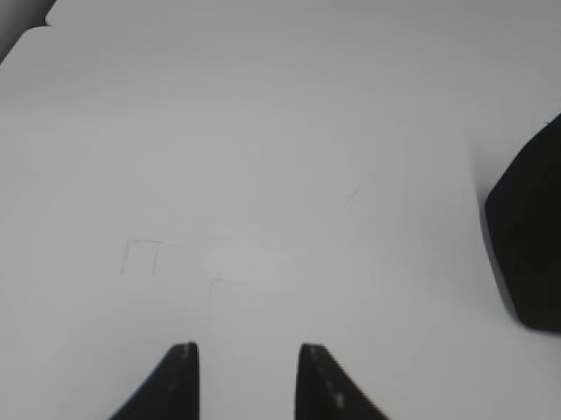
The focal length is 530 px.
How far in the gripper's pointing direction does the black bag seen at (540, 237) lie beyond the fingertips? (in meters) A rough figure will do.
0.20

How far must I translate sideways so my jaws align with the black bag seen at (540, 237)? (in meters) A rough figure will do.
0.18 to the right

